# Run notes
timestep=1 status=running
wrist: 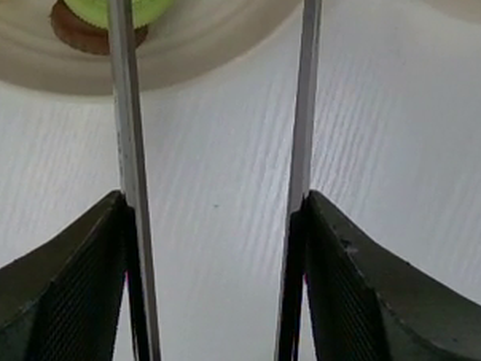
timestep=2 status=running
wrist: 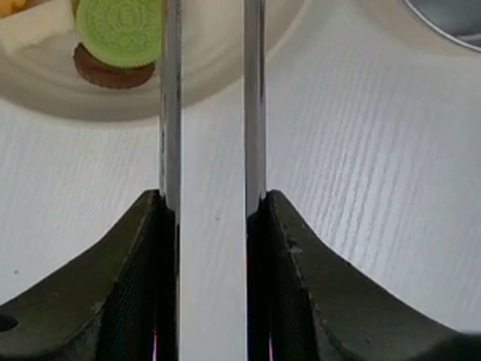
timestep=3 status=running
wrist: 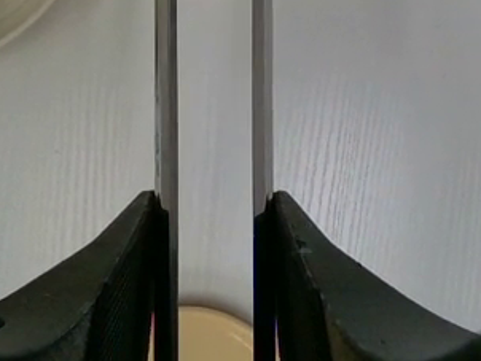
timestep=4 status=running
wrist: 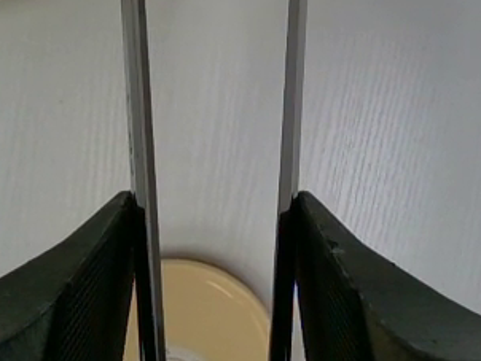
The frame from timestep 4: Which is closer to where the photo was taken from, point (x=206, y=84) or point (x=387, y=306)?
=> Point (x=387, y=306).
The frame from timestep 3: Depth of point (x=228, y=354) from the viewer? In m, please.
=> 0.33 m.
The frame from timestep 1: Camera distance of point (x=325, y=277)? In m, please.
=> 0.12 m.
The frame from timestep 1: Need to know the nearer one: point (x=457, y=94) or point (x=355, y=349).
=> Point (x=355, y=349).
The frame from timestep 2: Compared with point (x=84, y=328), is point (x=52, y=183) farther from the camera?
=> Yep.
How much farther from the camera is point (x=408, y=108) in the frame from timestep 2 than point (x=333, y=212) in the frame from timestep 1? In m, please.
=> 0.17 m.
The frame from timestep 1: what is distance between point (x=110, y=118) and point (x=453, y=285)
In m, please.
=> 0.17 m.
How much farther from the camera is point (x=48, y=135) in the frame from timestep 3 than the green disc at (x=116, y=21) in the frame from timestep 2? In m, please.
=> 0.05 m.
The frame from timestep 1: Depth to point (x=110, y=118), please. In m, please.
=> 0.25 m.
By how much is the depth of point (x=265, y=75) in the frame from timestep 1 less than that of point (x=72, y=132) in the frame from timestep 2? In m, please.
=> 0.04 m.
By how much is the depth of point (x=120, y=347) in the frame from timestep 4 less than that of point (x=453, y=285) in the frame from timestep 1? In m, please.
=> 0.18 m.
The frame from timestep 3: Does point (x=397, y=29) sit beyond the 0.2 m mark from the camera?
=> Yep.
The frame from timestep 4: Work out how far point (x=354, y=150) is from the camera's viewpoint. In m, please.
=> 0.33 m.
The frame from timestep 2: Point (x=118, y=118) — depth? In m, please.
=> 0.27 m.
